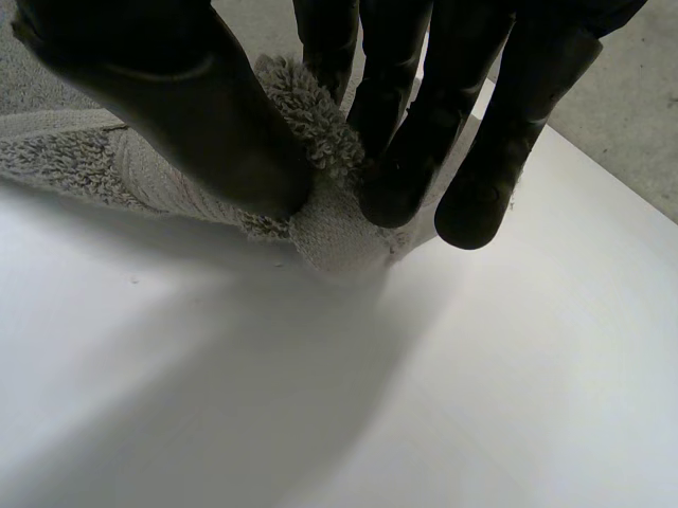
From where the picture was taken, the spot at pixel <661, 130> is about 53 centimetres away.
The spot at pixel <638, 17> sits 50 centimetres from the camera.
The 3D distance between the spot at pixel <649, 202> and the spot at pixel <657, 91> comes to 14 centimetres.
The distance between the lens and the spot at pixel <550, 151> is 52 centimetres.
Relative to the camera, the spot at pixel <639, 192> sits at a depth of 57 centimetres.
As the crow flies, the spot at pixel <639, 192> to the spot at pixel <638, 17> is 22 centimetres.
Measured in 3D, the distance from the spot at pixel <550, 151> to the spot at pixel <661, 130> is 15 centimetres.
